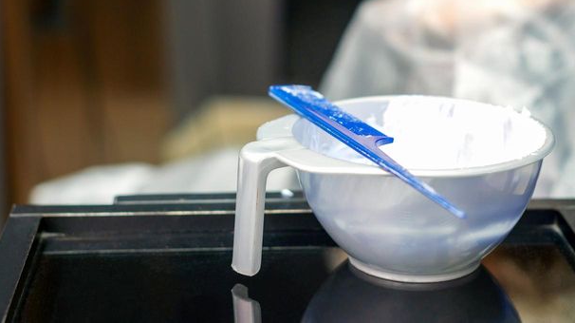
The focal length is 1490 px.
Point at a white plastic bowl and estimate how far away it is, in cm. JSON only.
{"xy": [386, 201], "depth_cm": 79.7}
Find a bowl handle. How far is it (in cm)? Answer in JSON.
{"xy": [254, 199], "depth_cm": 82.7}
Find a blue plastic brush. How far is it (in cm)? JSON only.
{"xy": [351, 135], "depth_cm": 82.2}
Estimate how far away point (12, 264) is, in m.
0.850
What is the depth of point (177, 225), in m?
0.920
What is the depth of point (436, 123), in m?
0.920
